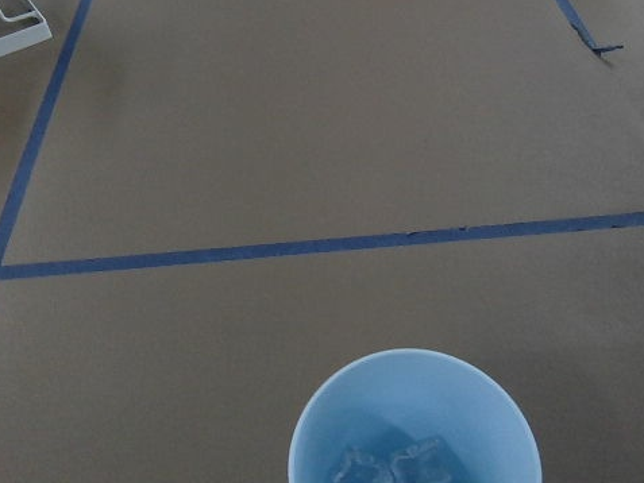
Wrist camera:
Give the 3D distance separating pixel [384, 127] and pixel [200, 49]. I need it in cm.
~16.7 cm
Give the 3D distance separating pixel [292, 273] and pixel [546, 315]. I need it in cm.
~13.6 cm
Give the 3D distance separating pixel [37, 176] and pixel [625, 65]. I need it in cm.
~41.4 cm
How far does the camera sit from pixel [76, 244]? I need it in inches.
~14.4 in
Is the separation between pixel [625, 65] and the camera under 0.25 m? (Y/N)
N
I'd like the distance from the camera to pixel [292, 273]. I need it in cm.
~34.5 cm
